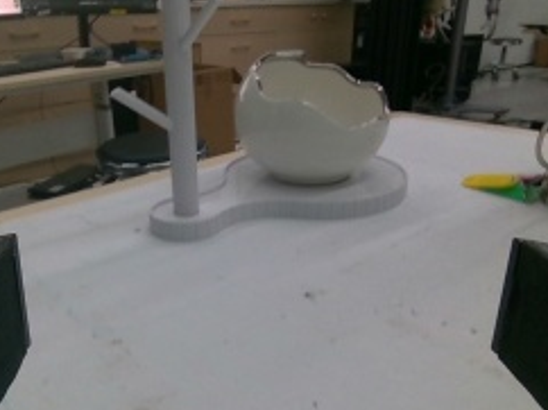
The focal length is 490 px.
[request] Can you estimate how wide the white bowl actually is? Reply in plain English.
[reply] Maybe 12.7 cm.
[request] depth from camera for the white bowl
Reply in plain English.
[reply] The camera is 38.5 cm from the white bowl.
